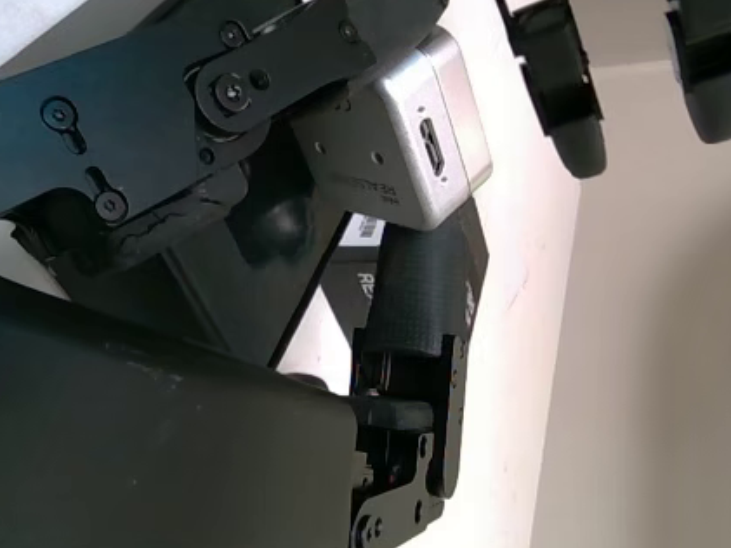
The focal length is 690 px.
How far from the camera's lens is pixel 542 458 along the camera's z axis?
68.6cm

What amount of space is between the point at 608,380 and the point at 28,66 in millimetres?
708

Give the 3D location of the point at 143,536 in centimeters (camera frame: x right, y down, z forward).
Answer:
(-2.2, 2.6, 6.7)

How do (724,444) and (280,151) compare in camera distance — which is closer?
(280,151)

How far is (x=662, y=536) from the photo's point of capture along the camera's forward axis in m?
0.66

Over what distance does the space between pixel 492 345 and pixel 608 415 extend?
29.8cm

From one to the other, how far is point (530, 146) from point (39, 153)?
0.57 metres

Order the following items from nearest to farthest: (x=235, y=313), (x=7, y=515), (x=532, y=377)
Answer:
(x=7, y=515), (x=235, y=313), (x=532, y=377)

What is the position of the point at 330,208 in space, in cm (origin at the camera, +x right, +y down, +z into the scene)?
(-1.0, -1.8, 18.7)

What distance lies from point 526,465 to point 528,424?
0.03 meters

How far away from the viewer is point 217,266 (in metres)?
0.14

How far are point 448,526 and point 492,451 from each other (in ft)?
0.31

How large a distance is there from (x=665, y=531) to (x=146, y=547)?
2.276ft

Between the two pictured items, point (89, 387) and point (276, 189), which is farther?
point (276, 189)

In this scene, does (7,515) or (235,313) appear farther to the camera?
(235,313)

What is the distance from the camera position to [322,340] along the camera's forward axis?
26.7 centimetres

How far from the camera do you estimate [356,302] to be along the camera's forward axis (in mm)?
267

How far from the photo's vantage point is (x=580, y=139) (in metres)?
0.28

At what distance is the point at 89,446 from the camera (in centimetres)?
6.2

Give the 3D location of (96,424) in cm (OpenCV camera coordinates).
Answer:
(-2.5, 1.4, 6.2)

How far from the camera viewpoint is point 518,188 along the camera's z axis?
0.56 m

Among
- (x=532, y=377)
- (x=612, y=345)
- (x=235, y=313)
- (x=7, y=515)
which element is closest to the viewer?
(x=7, y=515)

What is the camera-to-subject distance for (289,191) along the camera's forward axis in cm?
16.7
